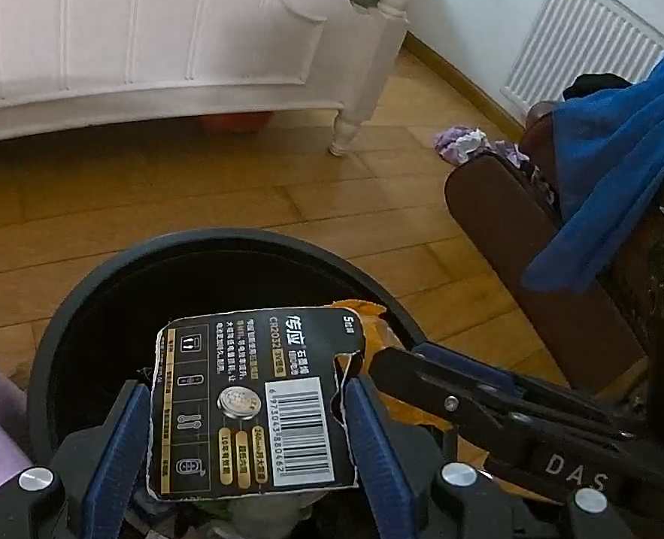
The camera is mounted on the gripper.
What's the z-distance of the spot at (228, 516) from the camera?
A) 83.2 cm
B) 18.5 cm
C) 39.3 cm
C

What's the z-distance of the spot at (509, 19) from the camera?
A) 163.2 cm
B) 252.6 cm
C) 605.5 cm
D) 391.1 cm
A

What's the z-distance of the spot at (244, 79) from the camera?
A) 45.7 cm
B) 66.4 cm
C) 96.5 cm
C

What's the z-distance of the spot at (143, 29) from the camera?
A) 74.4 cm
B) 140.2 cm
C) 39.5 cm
A

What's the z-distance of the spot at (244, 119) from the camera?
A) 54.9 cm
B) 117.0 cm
B

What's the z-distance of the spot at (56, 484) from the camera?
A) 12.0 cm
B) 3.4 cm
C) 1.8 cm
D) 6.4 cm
D

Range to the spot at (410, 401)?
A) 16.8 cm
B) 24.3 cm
A

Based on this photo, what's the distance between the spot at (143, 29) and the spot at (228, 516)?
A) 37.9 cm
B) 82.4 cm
B

